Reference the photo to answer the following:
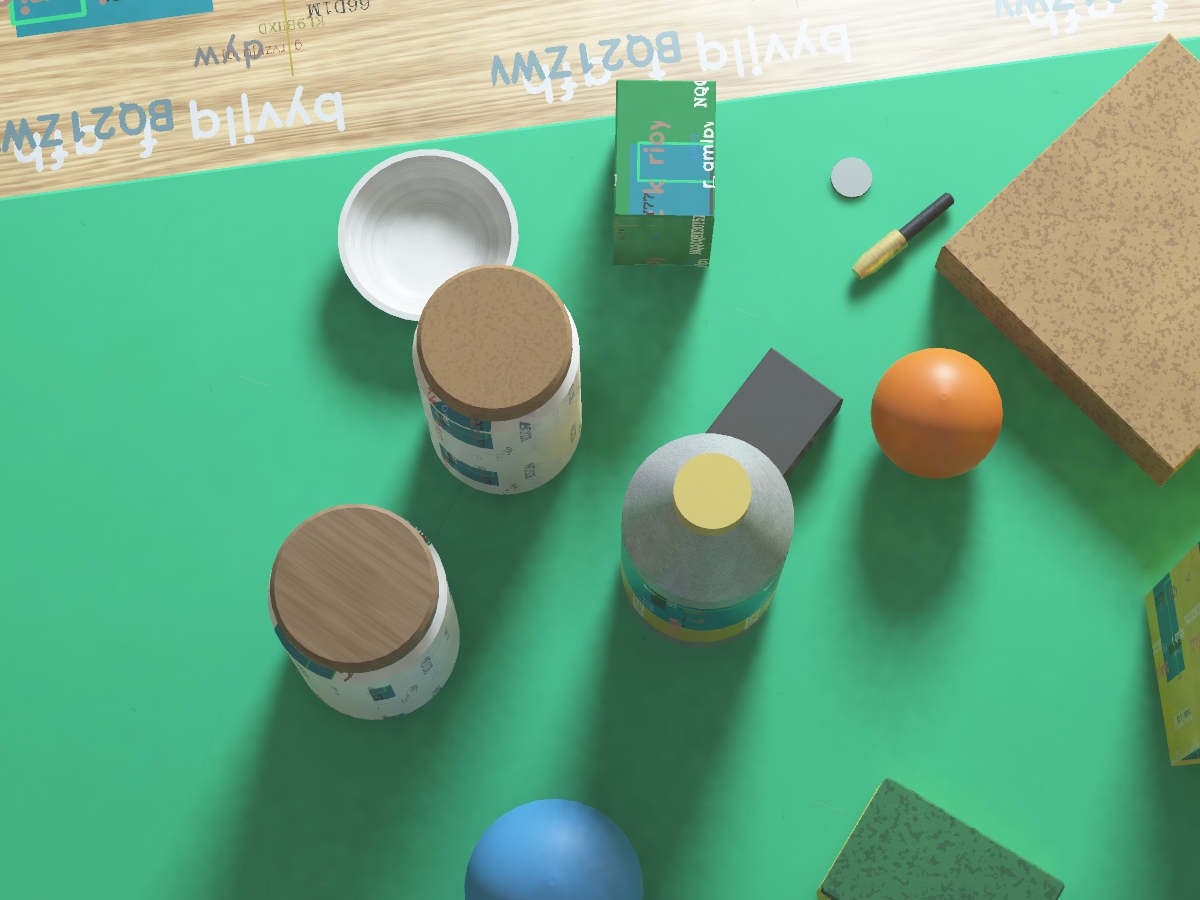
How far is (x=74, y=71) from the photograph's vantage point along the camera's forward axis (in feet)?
6.74

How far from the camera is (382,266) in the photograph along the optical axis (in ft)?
4.24

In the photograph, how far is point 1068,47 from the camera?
6.751ft

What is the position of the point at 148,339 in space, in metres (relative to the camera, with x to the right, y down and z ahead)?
(-0.201, -0.049, 1.289)

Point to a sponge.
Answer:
(928,857)

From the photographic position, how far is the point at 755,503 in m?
1.13

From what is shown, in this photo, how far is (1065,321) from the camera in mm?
1257

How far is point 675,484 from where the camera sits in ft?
3.65

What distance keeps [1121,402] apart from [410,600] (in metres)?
0.33

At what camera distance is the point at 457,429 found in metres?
1.17

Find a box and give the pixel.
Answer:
(1106, 261)

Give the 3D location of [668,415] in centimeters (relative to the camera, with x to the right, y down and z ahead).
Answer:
(3.0, -1.5, 128.1)

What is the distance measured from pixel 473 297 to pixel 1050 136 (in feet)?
1.03

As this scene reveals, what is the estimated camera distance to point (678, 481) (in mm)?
1112

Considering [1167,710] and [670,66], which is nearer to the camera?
[1167,710]

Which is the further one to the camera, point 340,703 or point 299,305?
point 299,305

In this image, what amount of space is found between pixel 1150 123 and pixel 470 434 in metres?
0.34

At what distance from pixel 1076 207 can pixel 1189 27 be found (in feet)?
2.76
